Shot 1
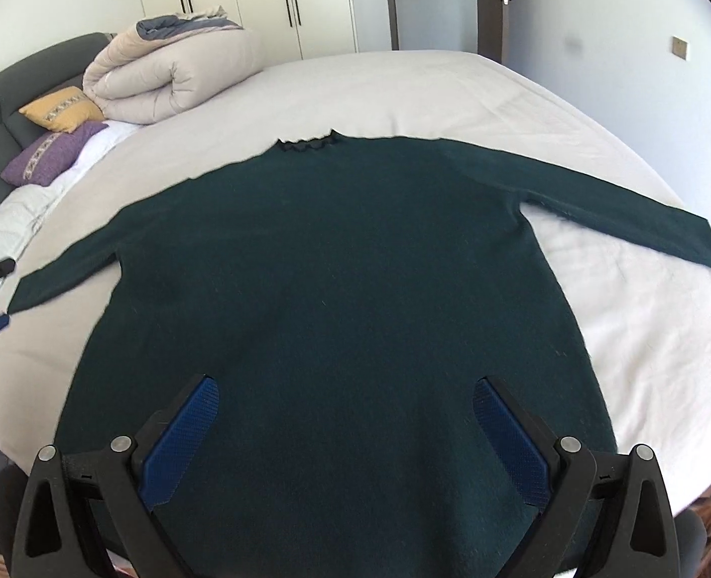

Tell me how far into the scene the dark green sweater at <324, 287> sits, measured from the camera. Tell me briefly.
The dark green sweater at <324, 287> sits about 0.273 m away.

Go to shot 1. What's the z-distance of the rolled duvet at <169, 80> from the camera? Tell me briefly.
Close to 0.828 m.

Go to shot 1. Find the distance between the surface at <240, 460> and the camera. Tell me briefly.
It's about 0.174 m away.

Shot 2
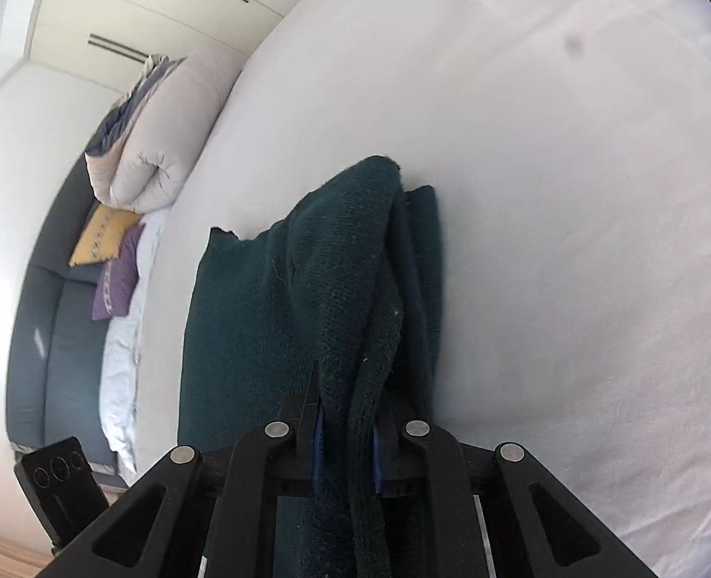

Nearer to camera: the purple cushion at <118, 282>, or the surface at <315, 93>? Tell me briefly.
The surface at <315, 93> is nearer.

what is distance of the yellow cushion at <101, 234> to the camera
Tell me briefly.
Depth: 0.972 m.

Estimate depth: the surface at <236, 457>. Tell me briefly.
Roughly 0.064 m from the viewpoint.

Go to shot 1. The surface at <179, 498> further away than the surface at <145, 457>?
Yes.

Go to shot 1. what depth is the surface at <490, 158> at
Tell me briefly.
Roughly 0.384 m from the viewpoint.

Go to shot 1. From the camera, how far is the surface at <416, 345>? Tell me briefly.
About 0.224 m from the camera.

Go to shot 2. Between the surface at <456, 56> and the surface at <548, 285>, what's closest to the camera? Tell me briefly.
It looks like the surface at <548, 285> is nearer.

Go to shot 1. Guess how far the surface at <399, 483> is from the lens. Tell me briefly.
That's 0.159 m.

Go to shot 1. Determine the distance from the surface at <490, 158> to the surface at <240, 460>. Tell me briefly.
approx 0.455 m

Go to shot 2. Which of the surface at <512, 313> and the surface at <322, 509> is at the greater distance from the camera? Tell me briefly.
The surface at <512, 313> is the farther one.

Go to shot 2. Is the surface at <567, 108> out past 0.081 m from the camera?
Yes.

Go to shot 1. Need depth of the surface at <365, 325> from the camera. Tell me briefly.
Somewhere near 0.241 m.

